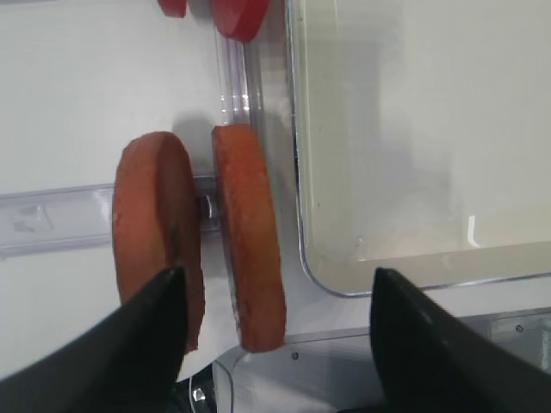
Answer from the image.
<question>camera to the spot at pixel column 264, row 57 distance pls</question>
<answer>0.220 meters</answer>
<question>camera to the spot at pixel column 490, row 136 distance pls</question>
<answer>0.239 meters</answer>
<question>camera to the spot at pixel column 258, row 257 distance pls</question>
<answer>0.140 meters</answer>
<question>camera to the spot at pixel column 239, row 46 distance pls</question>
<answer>0.218 meters</answer>
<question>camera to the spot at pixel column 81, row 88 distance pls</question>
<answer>0.218 meters</answer>
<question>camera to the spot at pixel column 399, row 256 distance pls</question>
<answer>0.254 meters</answer>
